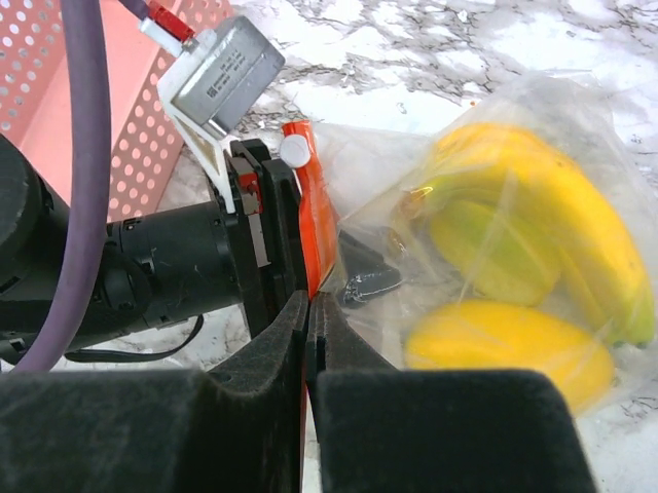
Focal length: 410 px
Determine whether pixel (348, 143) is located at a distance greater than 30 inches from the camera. nope
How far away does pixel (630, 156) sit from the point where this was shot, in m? 0.303 metres
